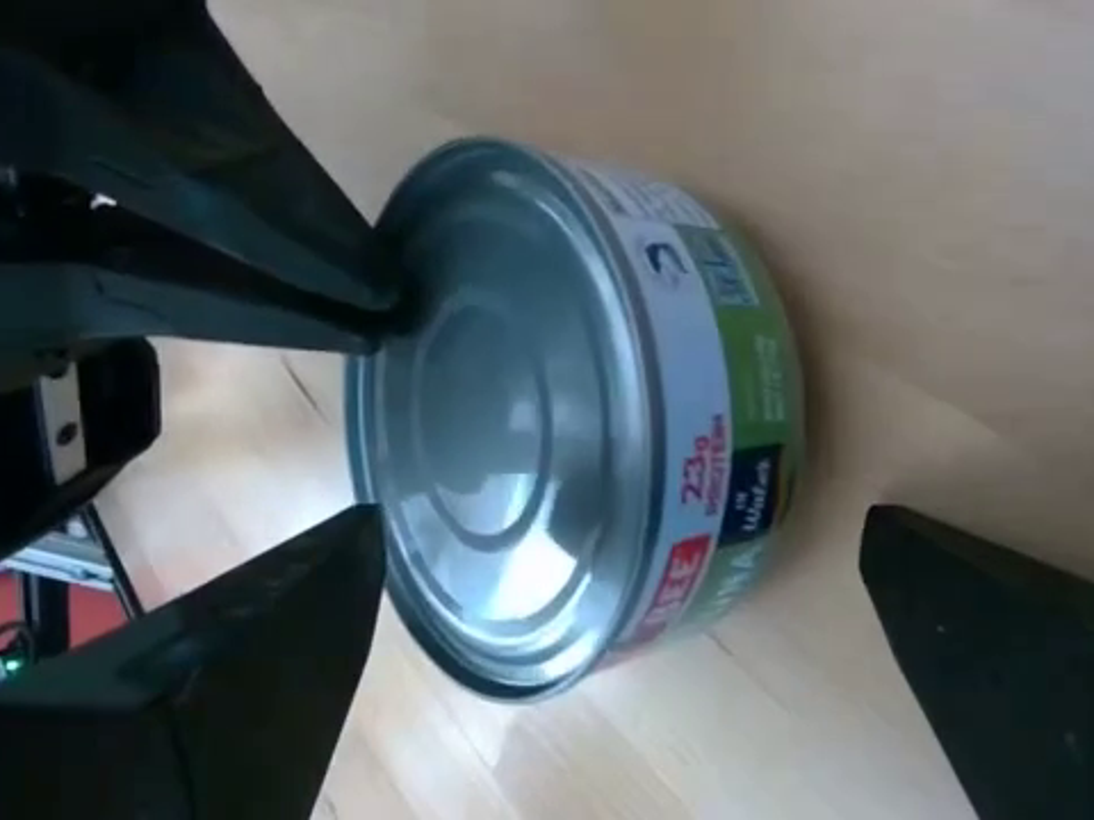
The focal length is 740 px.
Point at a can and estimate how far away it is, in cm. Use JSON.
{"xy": [575, 417], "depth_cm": 9.2}
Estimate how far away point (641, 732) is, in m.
0.145
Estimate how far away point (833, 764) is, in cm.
11.6
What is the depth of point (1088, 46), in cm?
7.8
